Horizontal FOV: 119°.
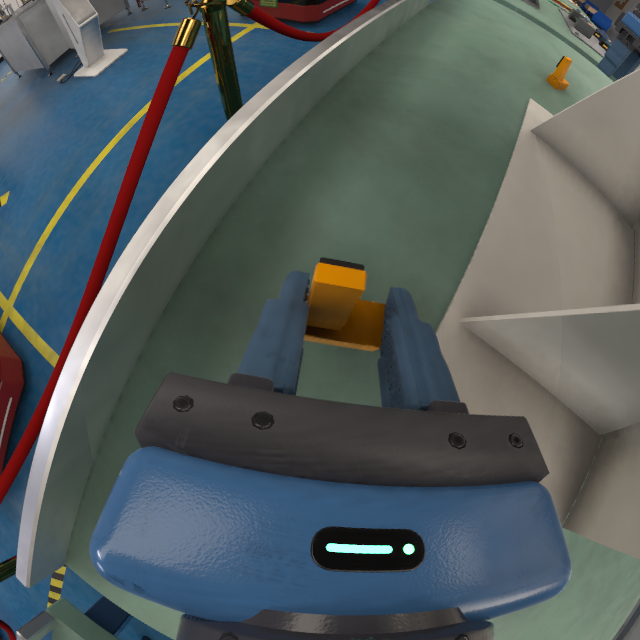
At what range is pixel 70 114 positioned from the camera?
49.56 inches

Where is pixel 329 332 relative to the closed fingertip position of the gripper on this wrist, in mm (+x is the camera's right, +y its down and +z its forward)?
(-8, 14, -10)

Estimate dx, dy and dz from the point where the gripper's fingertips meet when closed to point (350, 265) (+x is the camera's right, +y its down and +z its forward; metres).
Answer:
(-0.002, -0.011, -0.046)

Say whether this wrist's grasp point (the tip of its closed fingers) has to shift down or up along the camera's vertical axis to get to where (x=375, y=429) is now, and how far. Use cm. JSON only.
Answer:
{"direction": "down", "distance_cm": 3.1}

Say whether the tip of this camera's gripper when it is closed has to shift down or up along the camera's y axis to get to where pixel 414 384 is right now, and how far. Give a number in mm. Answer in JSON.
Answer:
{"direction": "down", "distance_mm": 28}

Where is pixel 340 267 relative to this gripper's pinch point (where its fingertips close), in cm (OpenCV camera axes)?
(-0.6, -1.0, -4.8)

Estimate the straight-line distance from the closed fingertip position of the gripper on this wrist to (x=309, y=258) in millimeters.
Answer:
51

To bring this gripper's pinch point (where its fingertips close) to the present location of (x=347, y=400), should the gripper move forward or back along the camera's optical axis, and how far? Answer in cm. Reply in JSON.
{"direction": "forward", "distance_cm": 2.0}

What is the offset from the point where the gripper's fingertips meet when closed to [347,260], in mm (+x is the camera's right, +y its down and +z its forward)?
(4, -29, 37)

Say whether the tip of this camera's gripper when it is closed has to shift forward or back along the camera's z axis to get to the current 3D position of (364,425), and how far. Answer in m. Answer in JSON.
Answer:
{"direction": "back", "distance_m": 0.090}

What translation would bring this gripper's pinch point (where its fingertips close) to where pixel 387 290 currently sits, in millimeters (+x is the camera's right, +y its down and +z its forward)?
(29, -10, 34)

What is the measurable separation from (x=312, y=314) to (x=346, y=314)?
0.58 inches

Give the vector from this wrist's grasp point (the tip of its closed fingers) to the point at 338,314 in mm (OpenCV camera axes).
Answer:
(-5, 6, -26)

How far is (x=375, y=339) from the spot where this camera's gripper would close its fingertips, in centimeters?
2.4

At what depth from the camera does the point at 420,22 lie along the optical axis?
28.0cm

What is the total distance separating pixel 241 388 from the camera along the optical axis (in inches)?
2.63

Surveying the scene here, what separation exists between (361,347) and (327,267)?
5.9cm

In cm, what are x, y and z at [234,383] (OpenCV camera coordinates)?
(-2.3, 1.7, 7.8)

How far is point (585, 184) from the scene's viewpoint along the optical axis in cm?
22.4
